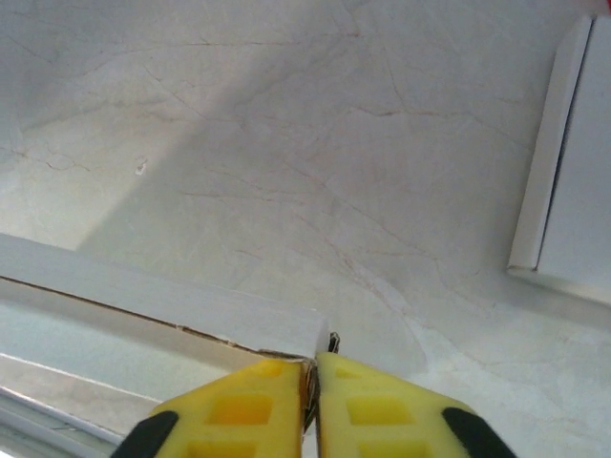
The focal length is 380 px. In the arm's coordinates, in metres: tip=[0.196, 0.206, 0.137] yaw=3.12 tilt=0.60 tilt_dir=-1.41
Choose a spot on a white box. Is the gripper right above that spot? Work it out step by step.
White box: pixel (574, 219)
Spot straight below the gripper: (333, 318)
Error right in the picture ≈ 0.115 m
Error up in the picture ≈ 0.047 m
Picture right, in the arm's axes = (cos(yaw), sin(yaw)) = (cos(3.12), sin(3.12)) = (-1.000, 0.022)
Picture up, in the arm's axes = (-sin(yaw), cos(yaw)) = (-0.022, -1.000)
Move = error right × picture right + error up × picture up = 0.115 × (-1.000, 0.022) + 0.047 × (-0.022, -1.000) = (-0.116, -0.044) m
New position = tip + move = (0.196, 0.206) + (-0.116, -0.044) = (0.080, 0.162) m
Length of the move = √((-0.116)² + (-0.044)²) = 0.124 m
Lined up (within 0.02 m)? 0.124 ≥ 0.02, so no
